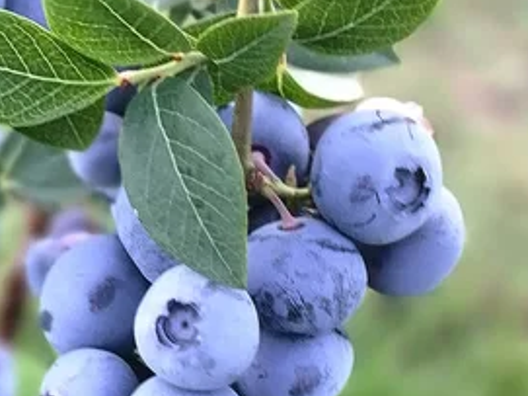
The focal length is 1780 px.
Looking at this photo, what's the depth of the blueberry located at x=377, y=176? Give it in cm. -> 21.7 cm.
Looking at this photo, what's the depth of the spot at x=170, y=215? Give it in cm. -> 20.7 cm.
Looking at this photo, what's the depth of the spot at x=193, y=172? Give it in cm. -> 20.7 cm.
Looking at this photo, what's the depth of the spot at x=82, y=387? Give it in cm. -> 22.1 cm.
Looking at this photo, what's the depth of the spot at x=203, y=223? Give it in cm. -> 20.5 cm.
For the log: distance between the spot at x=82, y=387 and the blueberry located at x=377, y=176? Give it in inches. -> 1.8 in.
